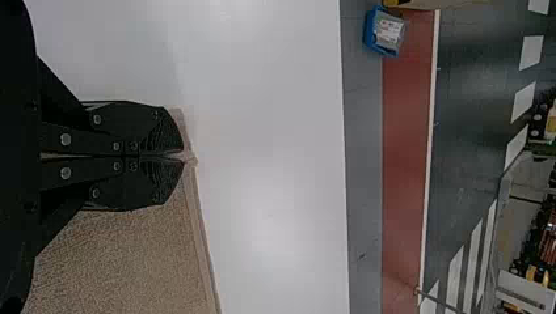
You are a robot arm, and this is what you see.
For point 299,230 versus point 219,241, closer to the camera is point 219,241.
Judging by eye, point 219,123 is 25 centimetres from the camera.
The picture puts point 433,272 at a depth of 345 centimetres.
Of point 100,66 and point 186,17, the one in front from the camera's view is point 100,66.
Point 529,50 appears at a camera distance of 535 centimetres.
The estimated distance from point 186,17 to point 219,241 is 20 centimetres.
